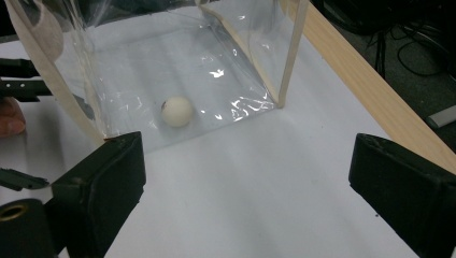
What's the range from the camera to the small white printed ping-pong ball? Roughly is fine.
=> Roughly 11 inches
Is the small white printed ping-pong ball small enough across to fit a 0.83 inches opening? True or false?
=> False
